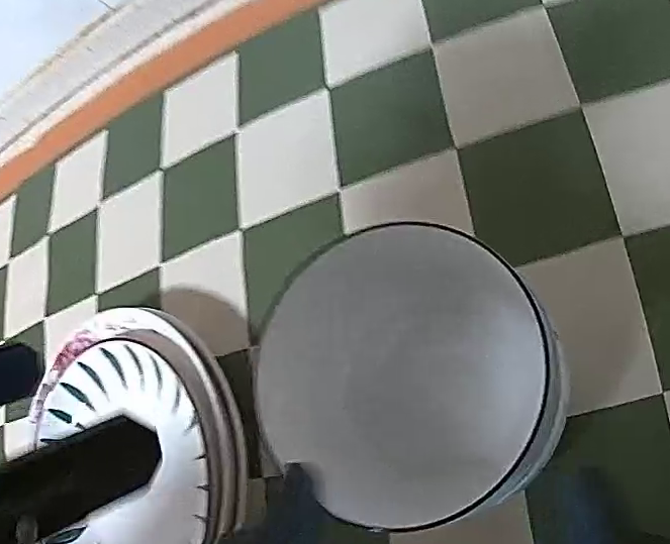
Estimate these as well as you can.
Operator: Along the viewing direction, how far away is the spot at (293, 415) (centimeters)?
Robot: 24.0
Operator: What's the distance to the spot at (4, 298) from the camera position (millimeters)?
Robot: 560
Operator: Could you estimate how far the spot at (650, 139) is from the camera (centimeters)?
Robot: 28.9
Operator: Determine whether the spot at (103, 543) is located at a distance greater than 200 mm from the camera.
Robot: yes
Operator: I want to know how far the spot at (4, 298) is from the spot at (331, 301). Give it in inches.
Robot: 17.9
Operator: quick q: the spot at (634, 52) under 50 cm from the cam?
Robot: yes
